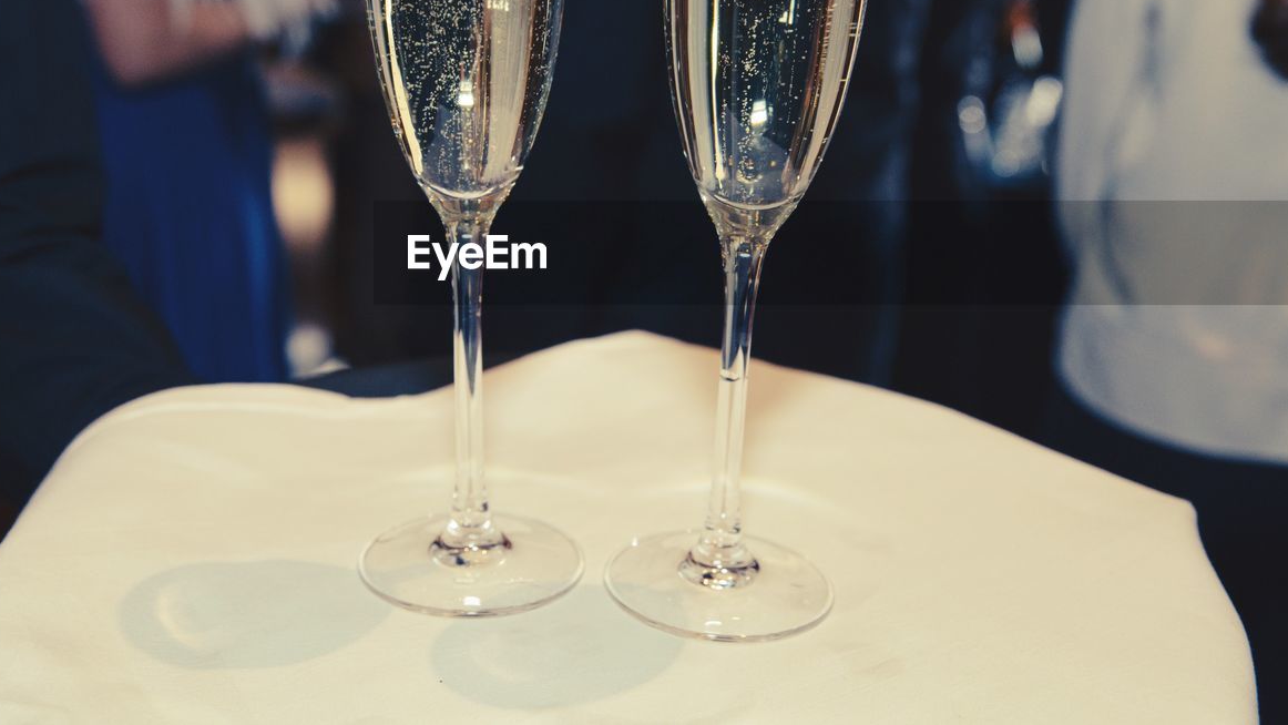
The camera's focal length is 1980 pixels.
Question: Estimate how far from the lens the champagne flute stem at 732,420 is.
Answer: 54.5 centimeters

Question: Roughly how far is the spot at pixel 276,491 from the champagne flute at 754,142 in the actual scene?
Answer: 17.0 centimeters

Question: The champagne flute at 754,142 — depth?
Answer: 52.8 centimeters

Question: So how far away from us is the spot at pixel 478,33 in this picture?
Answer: 52.9 centimeters

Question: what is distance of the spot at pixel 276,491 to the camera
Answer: 56.7 centimeters

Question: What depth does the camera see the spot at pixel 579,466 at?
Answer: 59.3 centimeters

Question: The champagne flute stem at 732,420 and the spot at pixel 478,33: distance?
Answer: 12.6 centimeters

